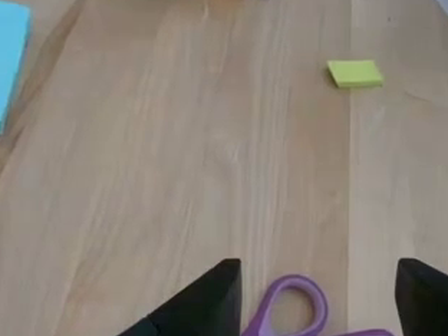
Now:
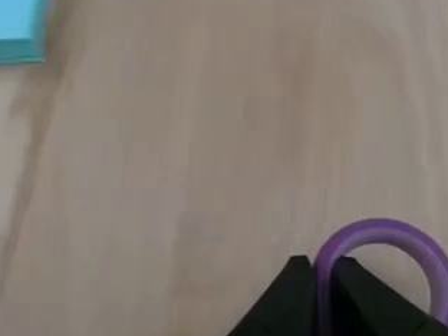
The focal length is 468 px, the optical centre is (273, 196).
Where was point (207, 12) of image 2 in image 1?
[121, 128]
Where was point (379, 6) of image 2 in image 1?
[228, 149]
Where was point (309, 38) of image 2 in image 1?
[183, 158]
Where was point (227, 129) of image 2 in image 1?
[122, 205]
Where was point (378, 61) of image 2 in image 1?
[221, 181]
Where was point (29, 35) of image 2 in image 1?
out of view
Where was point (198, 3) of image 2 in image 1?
[116, 121]
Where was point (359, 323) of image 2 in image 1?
on the gripper
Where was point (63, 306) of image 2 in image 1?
out of view
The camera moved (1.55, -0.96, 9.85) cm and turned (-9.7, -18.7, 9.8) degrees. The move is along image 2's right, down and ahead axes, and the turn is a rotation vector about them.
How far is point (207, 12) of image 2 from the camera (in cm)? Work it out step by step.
Match in image 1: (121, 128)
Lens distortion: small
Corrected for the turn = (121, 128) rotated by (9.7, 18.7, -9.8) degrees = (260, 64)
Disparity in x = 260 - 207 = 53 px
Pixels from centre = 260 - 273 = -13 px
Depth = (focal length * move right - pixels from centre * move ahead) / disparity = (468 * 1.55 - (-13) * 9.85) / 53 = (725.4 - (-128.05)) / 53 = 853.45 / 53 = 16.1 cm
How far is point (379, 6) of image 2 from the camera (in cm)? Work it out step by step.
Match in image 1: (228, 149)
Lens distortion: small
Corrected for the turn = (228, 149) rotated by (9.7, 18.7, -9.8) degrees = (368, 60)
Disparity in y = 60 - 6 = 54 px
Pixels from centre = 60 - 196 = -136 px
Depth = (focal length * move down - pixels from centre * move ahead) / disparity = (468 * (-0.96) - (-136) * 9.85) / 54 = (-449.28 - (-1339.6)) / 54 = 890.32 / 54 = 16.5 cm
